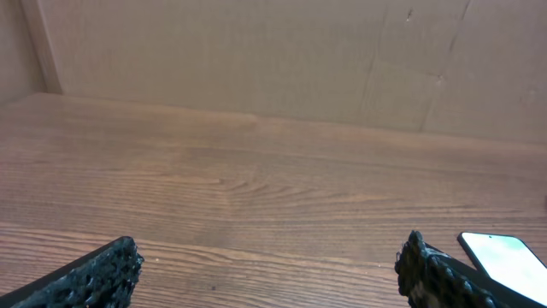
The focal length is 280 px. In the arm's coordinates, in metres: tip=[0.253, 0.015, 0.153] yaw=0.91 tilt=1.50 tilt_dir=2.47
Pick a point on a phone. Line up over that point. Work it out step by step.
Phone: at (508, 262)
Going straight down, the gripper lands: below the image
Gap right in the image ~ 0.280 m
Gap up in the image ~ 0.139 m
Image right, in the arm's axes = (cos(yaw), sin(yaw)) = (cos(0.91), sin(0.91)) = (0.614, 0.790)
Image up, in the arm's axes = (-sin(yaw), cos(yaw)) = (-0.790, 0.614)
Move = gap right * image right + gap up * image up = 0.280 * (0.614, 0.790) + 0.139 * (-0.790, 0.614) = (0.062, 0.307) m
Target = tip + move = (0.253, 0.015) + (0.062, 0.307) = (0.315, 0.322) m
Distance to move = sqrt(0.062**2 + 0.307**2) = 0.313 m
Lined up to begin with (within 0.02 m)? 0.313 >= 0.02, so no
